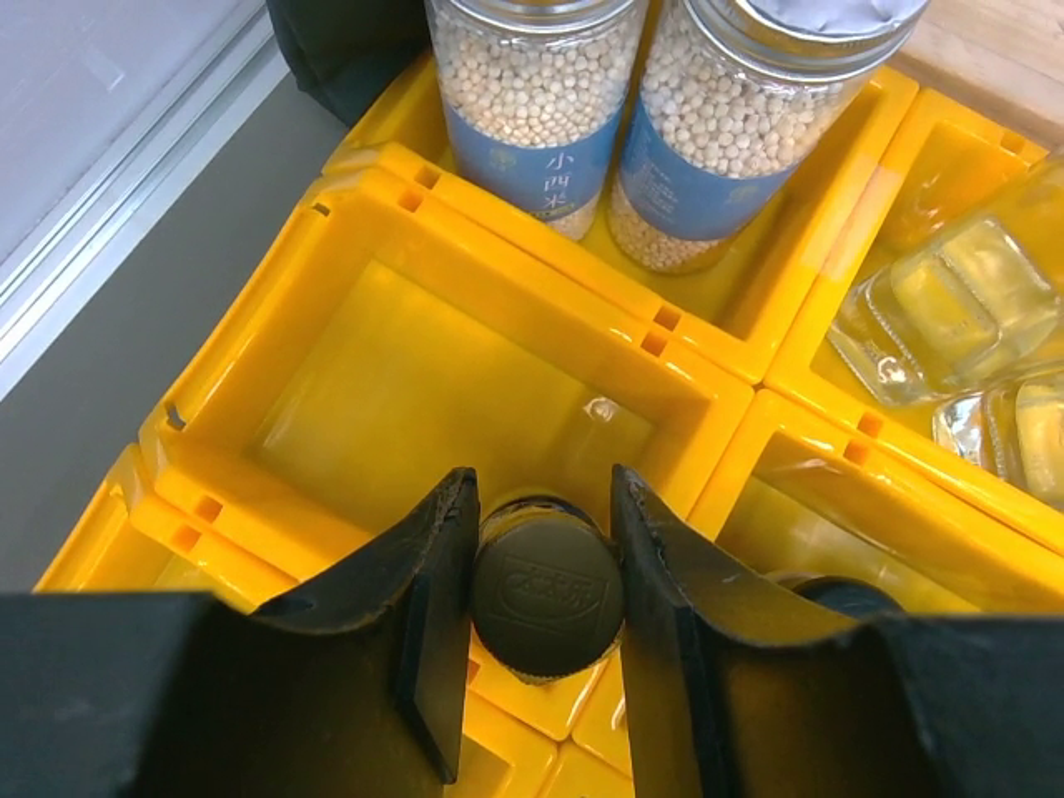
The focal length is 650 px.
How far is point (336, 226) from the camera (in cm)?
24.1
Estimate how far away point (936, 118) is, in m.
0.214
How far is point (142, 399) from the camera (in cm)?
27.1
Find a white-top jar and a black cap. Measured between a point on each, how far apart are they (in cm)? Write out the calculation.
White-top jar: pixel (534, 70), depth ~ 16.1 cm
Black cap: pixel (549, 599), depth ~ 11.2 cm
Offset in the image plane ~ 11.7 cm
Depth offset = 16.1 - 11.2 = 4.9 cm
Straight-line distance = sqrt(offset in the image plane**2 + depth offset**2) = sqrt(11.7**2 + 4.9**2) = 12.7 cm
